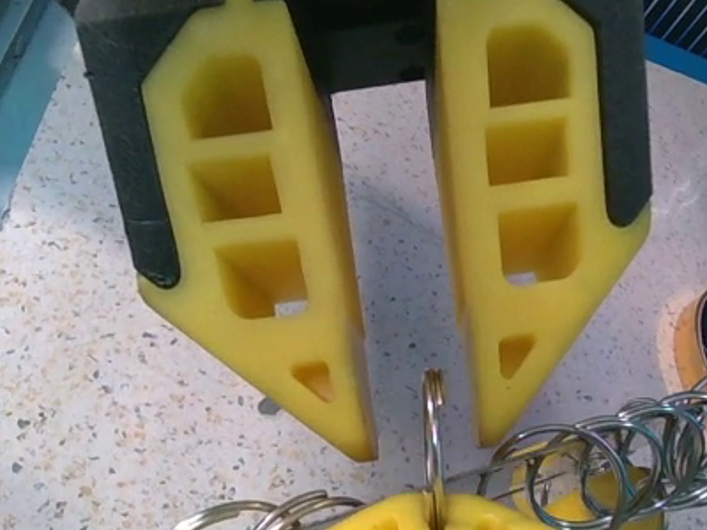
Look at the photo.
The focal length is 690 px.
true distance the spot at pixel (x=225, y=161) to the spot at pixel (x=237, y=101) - 1.0 cm
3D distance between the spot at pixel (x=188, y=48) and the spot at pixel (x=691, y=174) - 55.8 cm
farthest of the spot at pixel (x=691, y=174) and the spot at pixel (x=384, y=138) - the spot at pixel (x=691, y=174)
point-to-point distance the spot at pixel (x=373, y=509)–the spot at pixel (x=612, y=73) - 6.4 cm
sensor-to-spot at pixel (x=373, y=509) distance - 8.5 cm
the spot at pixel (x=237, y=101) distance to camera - 9.6 cm
